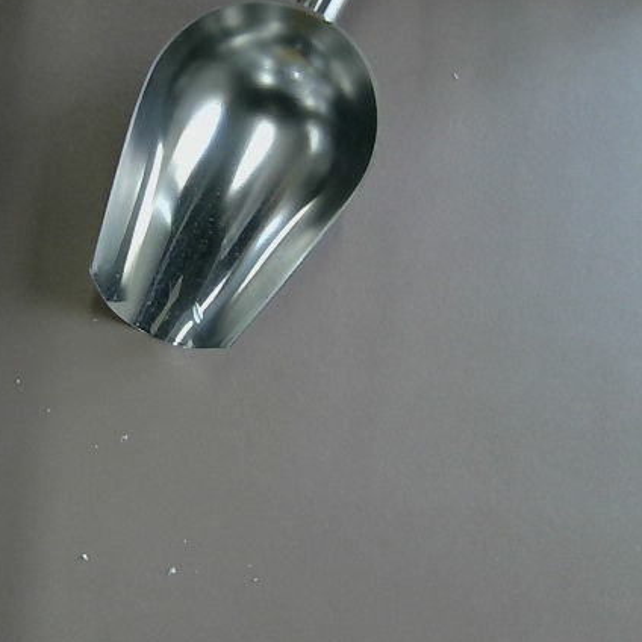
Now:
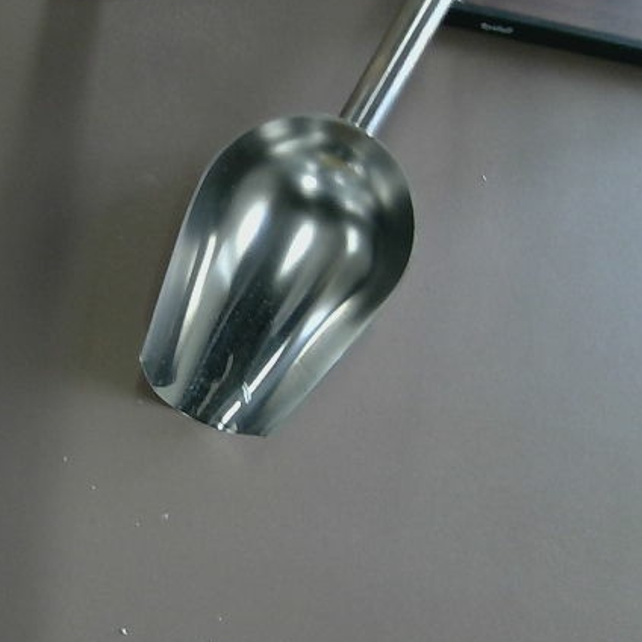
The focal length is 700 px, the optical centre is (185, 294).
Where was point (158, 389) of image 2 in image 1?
[112, 305]
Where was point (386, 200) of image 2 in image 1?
[348, 93]
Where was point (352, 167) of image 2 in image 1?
[311, 60]
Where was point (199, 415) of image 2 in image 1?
[155, 331]
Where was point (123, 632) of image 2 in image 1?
[84, 557]
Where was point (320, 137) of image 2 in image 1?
[276, 28]
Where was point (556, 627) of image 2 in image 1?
[536, 544]
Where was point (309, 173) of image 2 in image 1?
[266, 69]
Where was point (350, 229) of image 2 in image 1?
[311, 127]
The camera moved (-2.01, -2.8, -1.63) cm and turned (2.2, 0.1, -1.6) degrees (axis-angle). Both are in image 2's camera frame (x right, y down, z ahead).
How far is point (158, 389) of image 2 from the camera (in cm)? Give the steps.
Same point in image 1: (112, 305)
Lens distortion: small
With the camera's turn undone = (112, 305) rotated by (-2.2, -0.1, 1.6) degrees = (110, 330)
Disparity in y = 330 − 389 = -59 px
Pixels from centre = 330 − 294 = 36 px
Depth = (focal length × move down − pixels from centre × move ahead) / disparity = (700 × (-2.8) − 36 × (-1.63)) / (-59) = (-1960 − (-58.68)) / (-59) = -1901.32 / (-59) = 32.2 cm
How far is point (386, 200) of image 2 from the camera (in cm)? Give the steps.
Same point in image 1: (348, 93)
Lens distortion: small
With the camera's turn undone = (348, 93) rotated by (-2.2, -0.1, 1.6) degrees = (350, 126)
Disparity in y = 126 − 200 = -74 px
Pixels from centre = 126 − 294 = -168 px
Depth = (focal length × move down − pixels from centre × move ahead) / disparity = (700 × (-2.8) − (-168) × (-1.63)) / (-74) = (-1960 − 273.84) / (-74) = -2233.84 / (-74) = 30.2 cm
